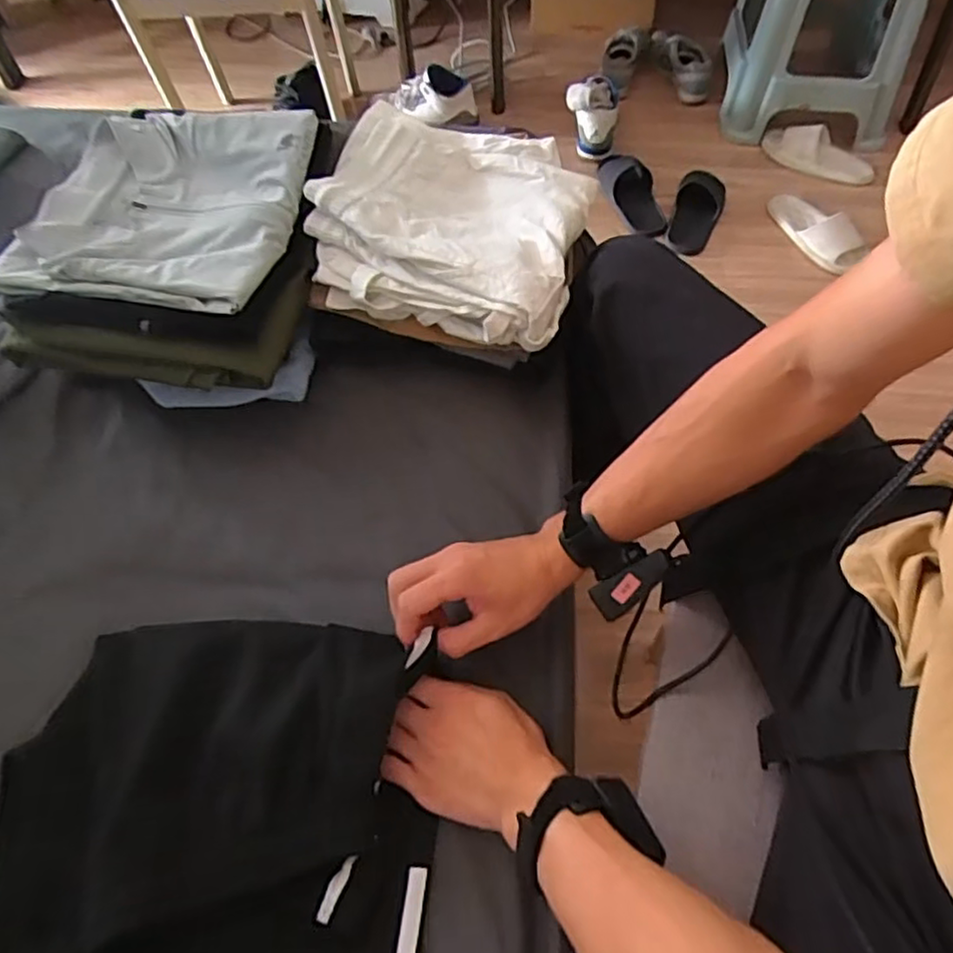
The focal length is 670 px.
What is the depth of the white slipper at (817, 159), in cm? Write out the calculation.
Edges: (761, 140), (873, 174)
Physical span parallel to the image plane ≈ 27.2 cm
Span in pixels = sqrt((873 - 761)^2 + (174 - 140)^2) = 117 px
Distance from the camera = focal length * physical span / span in pixels = 670 * 27.2 / 117 = 155.8 cm
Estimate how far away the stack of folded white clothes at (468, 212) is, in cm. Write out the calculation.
Edges: (305, 188), (570, 253)
Physical span parallel to the image plane ≈ 29.2 cm
Span in pixels = sqrt((570 - 305)^2 + (253 - 188)^2) = 273 px
Distance from the camera = focal length * physical span / span in pixels = 670 * 29.2 / 273 = 71.7 cm
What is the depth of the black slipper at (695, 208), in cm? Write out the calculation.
Edges: (707, 171), (683, 256)
Physical span parallel to the image plane ≈ 19.3 cm
Span in pixels = sqrt((707 - 683)^2 + (256 - 171)^2) = 88 px
Distance from the camera = focal length * physical span / span in pixels = 670 * 19.3 / 88 = 146.9 cm
